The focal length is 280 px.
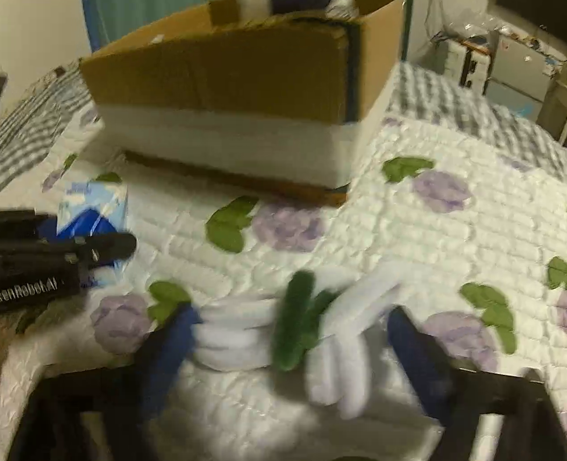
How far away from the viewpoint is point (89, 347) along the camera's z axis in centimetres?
11.5

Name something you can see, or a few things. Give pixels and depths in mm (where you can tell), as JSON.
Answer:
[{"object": "box", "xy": [226, 79], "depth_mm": 115}, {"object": "green band", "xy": [293, 324]}]

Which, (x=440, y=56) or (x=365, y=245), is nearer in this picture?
(x=365, y=245)

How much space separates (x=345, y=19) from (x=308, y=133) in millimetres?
59

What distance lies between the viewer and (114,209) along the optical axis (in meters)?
0.17

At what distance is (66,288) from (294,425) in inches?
4.65

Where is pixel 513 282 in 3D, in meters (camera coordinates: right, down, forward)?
(0.142, 0.032, 0.124)

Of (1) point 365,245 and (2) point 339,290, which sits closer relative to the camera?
(2) point 339,290

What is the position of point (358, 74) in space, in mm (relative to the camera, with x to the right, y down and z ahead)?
(30, -64, 97)

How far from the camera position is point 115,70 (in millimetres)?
131

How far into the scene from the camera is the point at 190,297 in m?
0.14

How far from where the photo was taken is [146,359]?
6.8cm

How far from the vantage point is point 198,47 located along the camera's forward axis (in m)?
0.10

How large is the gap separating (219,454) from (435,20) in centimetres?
214.3

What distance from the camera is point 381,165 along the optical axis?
0.20 meters

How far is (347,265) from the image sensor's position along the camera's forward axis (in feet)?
0.48

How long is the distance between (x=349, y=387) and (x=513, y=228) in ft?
0.55

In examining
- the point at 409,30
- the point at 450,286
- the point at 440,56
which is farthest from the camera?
the point at 409,30
